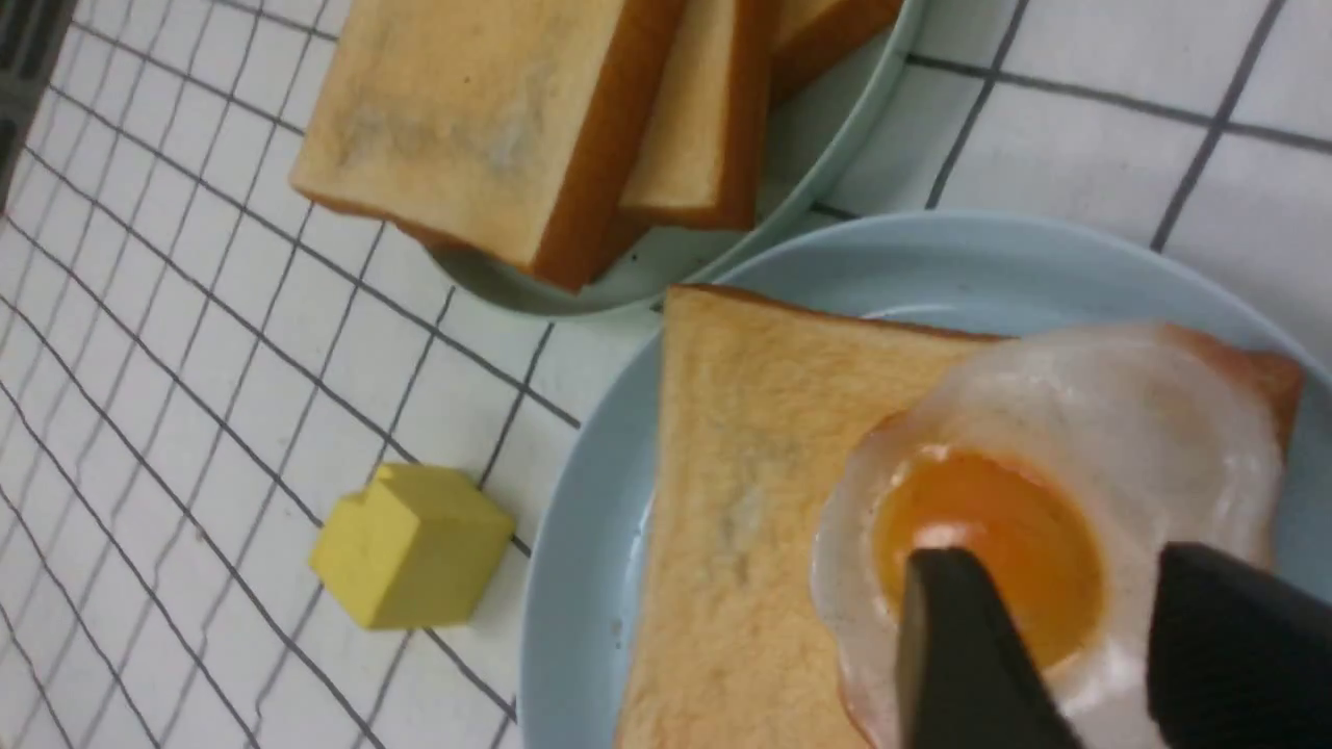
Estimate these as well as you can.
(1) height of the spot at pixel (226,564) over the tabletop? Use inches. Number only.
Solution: 0.0
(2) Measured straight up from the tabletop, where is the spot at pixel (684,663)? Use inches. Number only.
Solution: 0.8
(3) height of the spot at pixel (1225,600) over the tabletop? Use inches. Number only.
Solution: 3.1
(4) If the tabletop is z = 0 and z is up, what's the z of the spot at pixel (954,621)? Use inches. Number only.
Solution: 4.1
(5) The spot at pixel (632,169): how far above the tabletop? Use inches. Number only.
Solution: 1.5
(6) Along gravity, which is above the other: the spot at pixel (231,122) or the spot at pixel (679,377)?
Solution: spot at pixel (679,377)
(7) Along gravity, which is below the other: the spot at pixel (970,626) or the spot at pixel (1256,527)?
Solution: spot at pixel (1256,527)
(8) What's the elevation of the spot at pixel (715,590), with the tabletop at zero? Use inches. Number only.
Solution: 0.9
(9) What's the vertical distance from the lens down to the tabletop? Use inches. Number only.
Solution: 7.7
